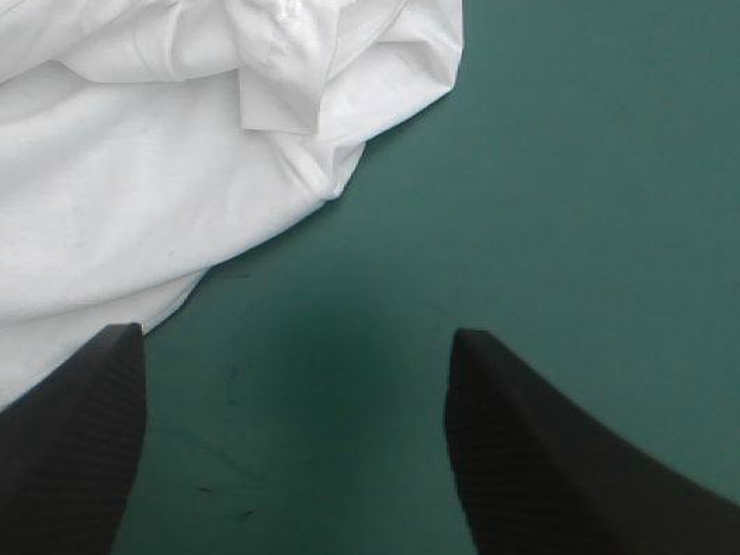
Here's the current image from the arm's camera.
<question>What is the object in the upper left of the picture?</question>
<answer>It is a crumpled piece of white fabric, possibly a garment.</answer>
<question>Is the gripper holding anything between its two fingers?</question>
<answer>No, there is nothing held between the gripper's fingers.</answer>
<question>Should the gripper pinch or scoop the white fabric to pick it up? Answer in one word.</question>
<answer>Pinch</answer>
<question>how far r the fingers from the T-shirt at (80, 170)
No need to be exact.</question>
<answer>Distance is 0.20 m.</answer>
